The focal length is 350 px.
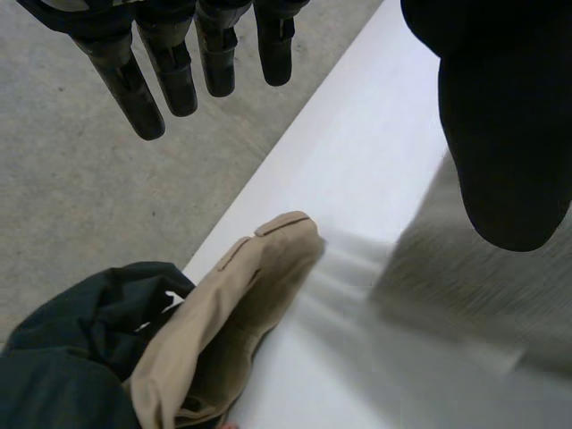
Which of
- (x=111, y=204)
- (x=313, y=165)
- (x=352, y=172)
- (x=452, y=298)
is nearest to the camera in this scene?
(x=452, y=298)

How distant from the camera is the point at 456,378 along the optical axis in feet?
0.587

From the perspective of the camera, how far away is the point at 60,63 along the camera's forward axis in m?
0.516

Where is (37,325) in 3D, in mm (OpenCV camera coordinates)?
(-185, 80, 257)

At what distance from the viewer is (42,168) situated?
52.2 cm

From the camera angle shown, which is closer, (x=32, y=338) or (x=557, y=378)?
(x=557, y=378)

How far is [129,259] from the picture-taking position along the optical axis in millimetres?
591

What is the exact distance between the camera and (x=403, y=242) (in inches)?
10.27

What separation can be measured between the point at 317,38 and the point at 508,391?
2.270 ft

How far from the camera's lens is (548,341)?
15.9 centimetres

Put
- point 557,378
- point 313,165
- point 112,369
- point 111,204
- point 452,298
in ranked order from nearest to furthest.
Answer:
point 557,378 < point 452,298 < point 112,369 < point 313,165 < point 111,204

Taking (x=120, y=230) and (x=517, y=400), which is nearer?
(x=517, y=400)

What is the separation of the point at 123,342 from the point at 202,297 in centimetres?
10.1

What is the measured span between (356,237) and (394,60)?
312mm

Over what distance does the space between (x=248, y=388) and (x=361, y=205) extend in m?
0.187

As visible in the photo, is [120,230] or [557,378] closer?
[557,378]

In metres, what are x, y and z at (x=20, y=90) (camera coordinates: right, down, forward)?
(-0.383, -0.182, 0.500)

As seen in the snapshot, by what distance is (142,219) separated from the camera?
1.944 feet

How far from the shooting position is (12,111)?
499 millimetres

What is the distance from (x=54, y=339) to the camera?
0.248 metres

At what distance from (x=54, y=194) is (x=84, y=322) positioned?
13.70 inches

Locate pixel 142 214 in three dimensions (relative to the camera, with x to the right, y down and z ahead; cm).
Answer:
(-24.4, -0.6, 59.1)

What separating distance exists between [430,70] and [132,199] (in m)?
0.479
